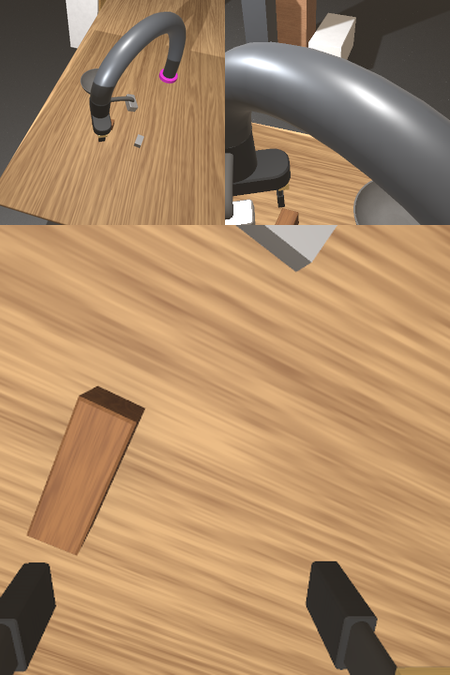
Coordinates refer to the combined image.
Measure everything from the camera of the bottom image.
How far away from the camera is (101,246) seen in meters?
0.155

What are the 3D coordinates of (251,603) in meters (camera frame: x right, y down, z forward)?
(0.017, 0.109, 0.236)

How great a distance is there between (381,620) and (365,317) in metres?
0.208

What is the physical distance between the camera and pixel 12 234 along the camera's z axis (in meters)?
0.148

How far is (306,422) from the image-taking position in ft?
0.644

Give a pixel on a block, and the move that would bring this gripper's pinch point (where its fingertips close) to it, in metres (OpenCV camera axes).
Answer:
[84,468], offset (-0.051, -0.045, 0.023)

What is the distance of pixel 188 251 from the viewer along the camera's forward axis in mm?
161

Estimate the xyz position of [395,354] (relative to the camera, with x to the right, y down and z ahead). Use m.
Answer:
(0.090, -0.051, 0.190)

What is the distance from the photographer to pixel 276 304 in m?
0.174

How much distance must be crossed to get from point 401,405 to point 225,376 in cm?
10.1

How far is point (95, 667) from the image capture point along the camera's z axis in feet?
0.796

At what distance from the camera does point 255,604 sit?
9.32 inches

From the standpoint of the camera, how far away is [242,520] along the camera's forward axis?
21.3 cm

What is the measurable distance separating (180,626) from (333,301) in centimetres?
23.3
